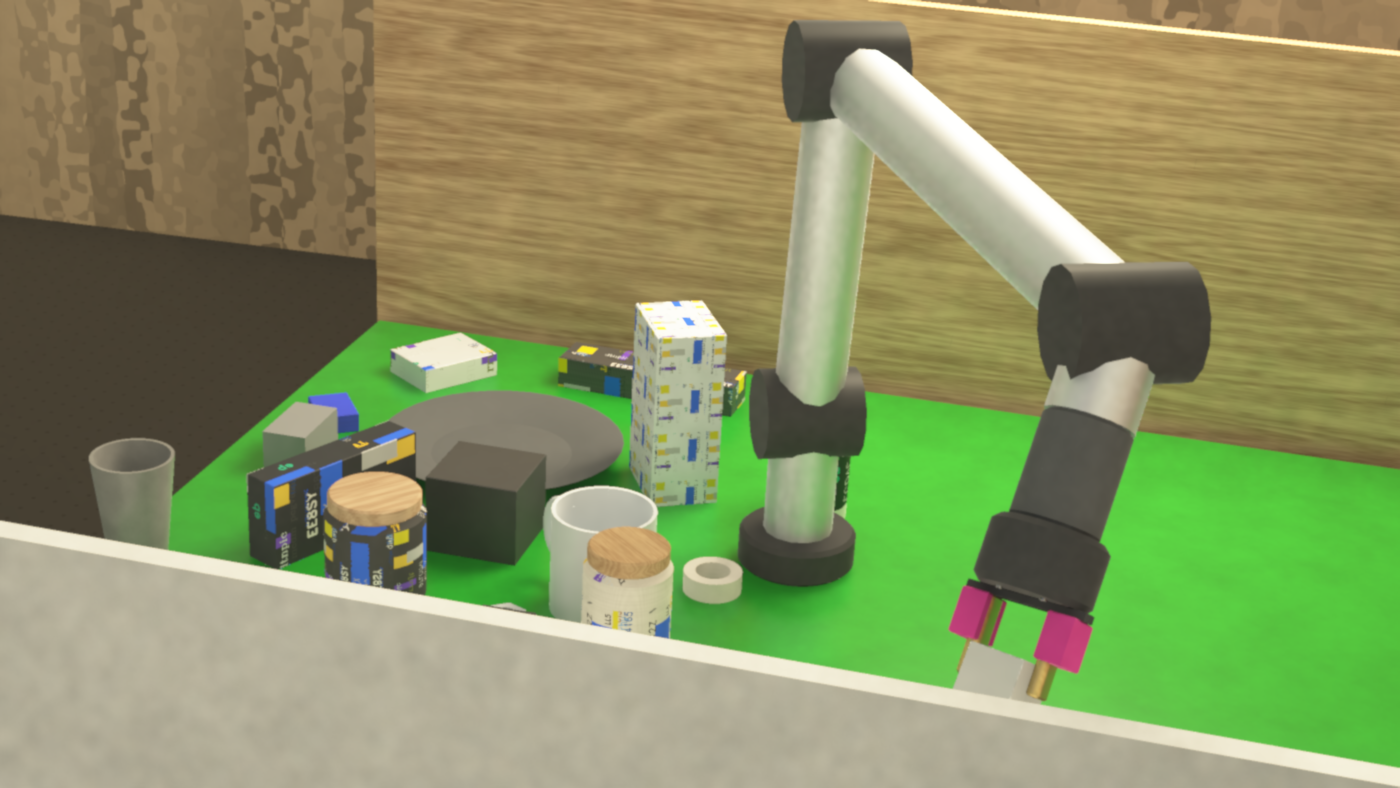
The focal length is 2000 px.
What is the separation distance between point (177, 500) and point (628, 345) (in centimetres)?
60.7

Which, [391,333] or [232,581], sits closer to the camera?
[232,581]

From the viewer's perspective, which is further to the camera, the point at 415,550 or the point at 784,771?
the point at 415,550

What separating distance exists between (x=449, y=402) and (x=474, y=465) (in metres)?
0.289

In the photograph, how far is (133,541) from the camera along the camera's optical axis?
1.772m

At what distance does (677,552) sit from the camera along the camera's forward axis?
6.141ft

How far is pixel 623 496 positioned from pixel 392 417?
398mm

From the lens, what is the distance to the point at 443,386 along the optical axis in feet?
7.206

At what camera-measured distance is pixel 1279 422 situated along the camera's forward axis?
2.166 m

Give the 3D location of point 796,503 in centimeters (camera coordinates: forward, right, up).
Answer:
(181.1, 8.7, -9.9)

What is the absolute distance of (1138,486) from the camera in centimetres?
205.7

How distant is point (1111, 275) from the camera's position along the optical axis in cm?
131.4

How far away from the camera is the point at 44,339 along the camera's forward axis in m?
4.228

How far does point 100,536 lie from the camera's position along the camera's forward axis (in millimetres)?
3433

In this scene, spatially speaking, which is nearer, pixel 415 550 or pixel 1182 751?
pixel 1182 751

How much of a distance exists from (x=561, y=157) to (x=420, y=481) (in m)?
0.467

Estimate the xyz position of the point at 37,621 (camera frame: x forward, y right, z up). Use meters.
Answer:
(1.357, -0.449, -0.154)

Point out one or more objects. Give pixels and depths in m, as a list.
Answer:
- jar [376, 532]: 1.696 m
- box [677, 402]: 1.917 m
